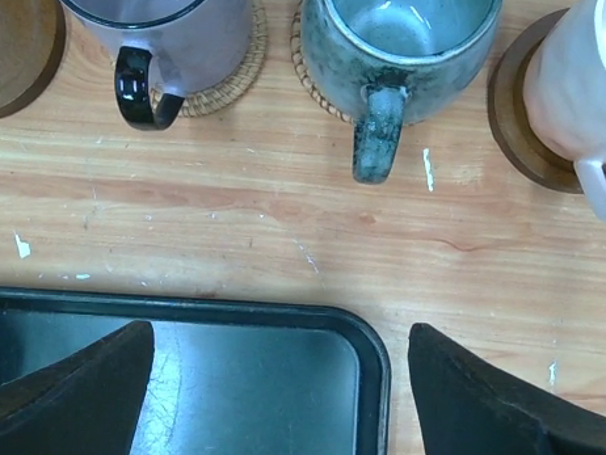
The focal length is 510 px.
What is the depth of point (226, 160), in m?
0.31
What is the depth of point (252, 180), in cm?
31.0
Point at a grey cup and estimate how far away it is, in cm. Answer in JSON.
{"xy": [399, 32], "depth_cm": 29.3}
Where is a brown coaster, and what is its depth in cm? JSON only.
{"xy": [535, 161], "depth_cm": 29.5}
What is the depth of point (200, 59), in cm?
25.7
